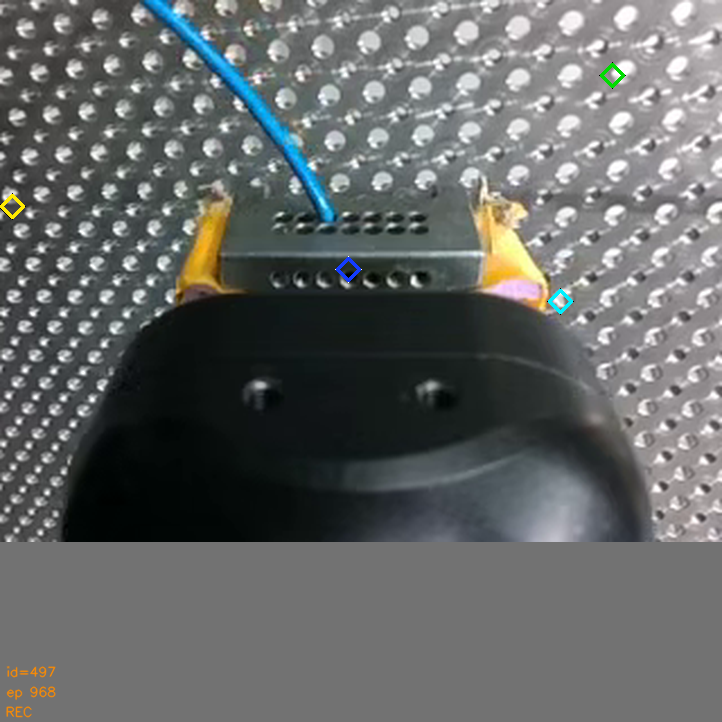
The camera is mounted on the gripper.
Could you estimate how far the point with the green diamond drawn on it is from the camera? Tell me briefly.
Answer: I'd say 27.6cm.
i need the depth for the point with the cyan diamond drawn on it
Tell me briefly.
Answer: Looks like 32.4cm.
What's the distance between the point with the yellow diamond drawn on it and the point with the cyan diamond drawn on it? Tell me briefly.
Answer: Best guess: 28.7cm.
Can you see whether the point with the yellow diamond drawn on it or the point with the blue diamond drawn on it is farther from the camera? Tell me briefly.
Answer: Farther: the point with the yellow diamond drawn on it
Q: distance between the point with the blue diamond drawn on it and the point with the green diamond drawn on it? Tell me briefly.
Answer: approx 20.3cm
